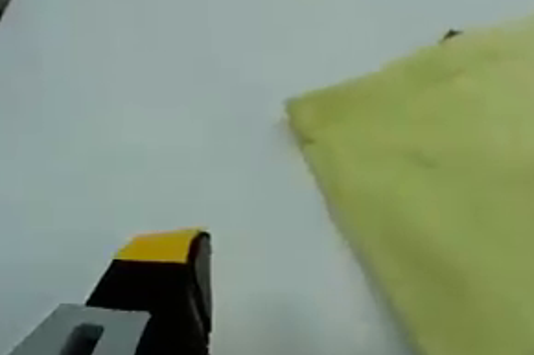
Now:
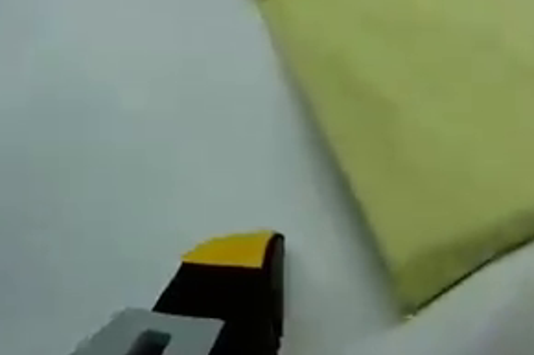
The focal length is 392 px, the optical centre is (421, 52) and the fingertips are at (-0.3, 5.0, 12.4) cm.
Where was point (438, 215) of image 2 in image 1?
out of view
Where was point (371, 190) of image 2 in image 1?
[437, 345]
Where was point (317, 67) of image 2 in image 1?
[374, 222]
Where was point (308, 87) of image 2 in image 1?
[367, 247]
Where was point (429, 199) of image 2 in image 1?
[492, 347]
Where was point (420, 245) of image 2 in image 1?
out of view
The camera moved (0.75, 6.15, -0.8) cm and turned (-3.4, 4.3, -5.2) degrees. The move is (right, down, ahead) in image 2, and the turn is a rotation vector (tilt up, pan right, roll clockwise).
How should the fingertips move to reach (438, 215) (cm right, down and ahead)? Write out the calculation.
Same point in image 1: out of view, so can't triangulate
Depth by eye: about 14.1 cm
Right of the camera: about 0.7 cm
Down from the camera: about 6.2 cm
From the fingertips = (right, down, depth) - fingertips = (0.7, 6.2, 14.1) - (-0.3, 5.0, 12.4) = (1.0, 1.2, 1.7) cm
Between the fingers? no
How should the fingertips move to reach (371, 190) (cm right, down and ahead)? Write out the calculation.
Same point in image 1: (437, 345)
Lens distortion: too large to triangulate
Depth by eye: about 14.4 cm
Right of the camera: about -1.9 cm
Down from the camera: about 5.3 cm
From the fingertips = (right, down, depth) - fingertips = (-1.9, 5.3, 14.4) - (-0.3, 5.0, 12.4) = (-1.6, 0.3, 2.0) cm
Between the fingers? no
